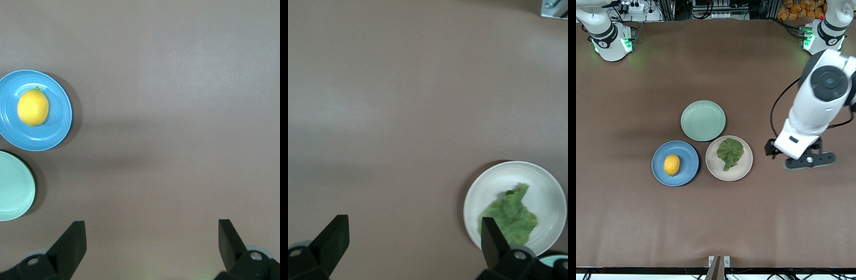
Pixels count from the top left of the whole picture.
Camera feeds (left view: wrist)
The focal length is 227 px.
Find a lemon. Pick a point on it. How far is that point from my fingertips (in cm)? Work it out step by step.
Where the fingertips would meet: at (152, 223), depth ≈ 16.4 cm
Lemon: at (34, 107), depth ≈ 51.0 cm
Ahead = object depth − fingertip depth = 51.0 − 16.4 = 34.6 cm
Right of the fingertips ≈ -29.3 cm
Down from the fingertips ≈ -13.7 cm
Straight-line distance = √(ahead² + right² + down²) = √(34.6² + (-29.3)² + (-13.7)²) = 47.4 cm
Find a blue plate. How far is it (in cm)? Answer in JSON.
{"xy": [58, 119], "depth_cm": 56.8}
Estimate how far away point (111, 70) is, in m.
0.558
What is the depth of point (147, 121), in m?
0.581
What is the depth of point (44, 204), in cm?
62.6
